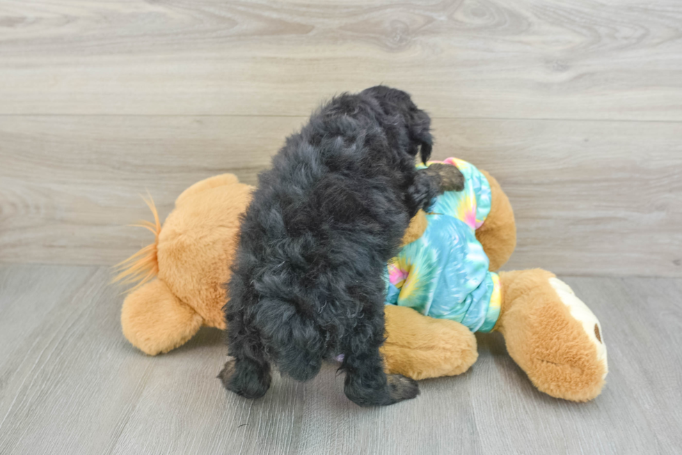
Between the brown plush dog toy and the black puppy, the one lying at greater depth is the brown plush dog toy.
Looking at the tie-dye shirt and the spot at (240, 74), the one further back is the spot at (240, 74).
The spot at (592, 159) appears at a camera distance of 675 mm.
